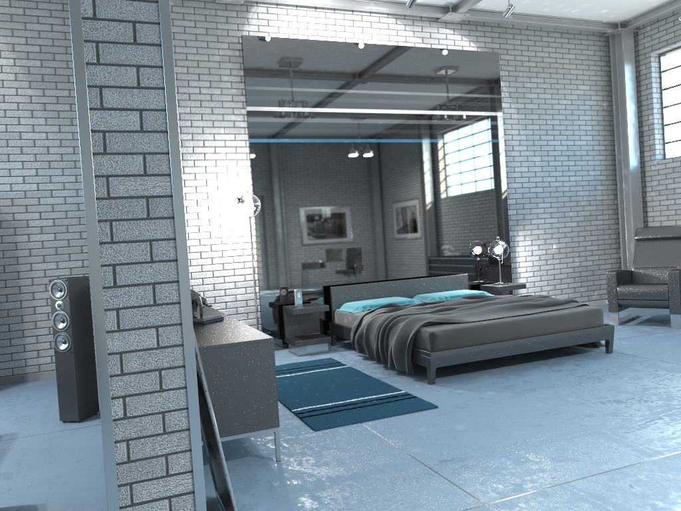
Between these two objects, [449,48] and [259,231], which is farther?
[449,48]

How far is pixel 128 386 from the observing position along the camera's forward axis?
6.33 feet

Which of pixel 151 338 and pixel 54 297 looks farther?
pixel 54 297

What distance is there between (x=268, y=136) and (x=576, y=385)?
4.07 metres

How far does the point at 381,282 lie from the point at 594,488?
438 centimetres

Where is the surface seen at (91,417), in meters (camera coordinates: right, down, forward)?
(-1.84, 1.20, 4.37)

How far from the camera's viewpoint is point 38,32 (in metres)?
5.86

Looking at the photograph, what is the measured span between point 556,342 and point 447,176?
2.96 meters

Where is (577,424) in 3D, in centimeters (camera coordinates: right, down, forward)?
(141, 101, 352)

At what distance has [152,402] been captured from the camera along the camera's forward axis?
6.42 ft

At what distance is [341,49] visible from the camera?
6.89m

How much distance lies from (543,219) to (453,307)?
130 inches

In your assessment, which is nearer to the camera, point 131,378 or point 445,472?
point 131,378

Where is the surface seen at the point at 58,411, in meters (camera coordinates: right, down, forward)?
(-2.20, 1.22, 4.60)

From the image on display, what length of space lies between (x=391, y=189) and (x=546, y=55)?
3.17m

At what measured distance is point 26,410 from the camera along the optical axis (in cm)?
468

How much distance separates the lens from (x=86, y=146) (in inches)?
74.0

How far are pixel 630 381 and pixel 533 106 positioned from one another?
4801 mm

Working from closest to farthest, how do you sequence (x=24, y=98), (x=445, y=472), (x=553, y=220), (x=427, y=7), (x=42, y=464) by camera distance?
(x=445, y=472), (x=42, y=464), (x=24, y=98), (x=427, y=7), (x=553, y=220)

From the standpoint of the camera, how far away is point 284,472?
121 inches

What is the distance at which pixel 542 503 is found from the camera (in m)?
2.54

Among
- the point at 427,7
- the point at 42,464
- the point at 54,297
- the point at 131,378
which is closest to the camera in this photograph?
the point at 131,378

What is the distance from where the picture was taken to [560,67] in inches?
326
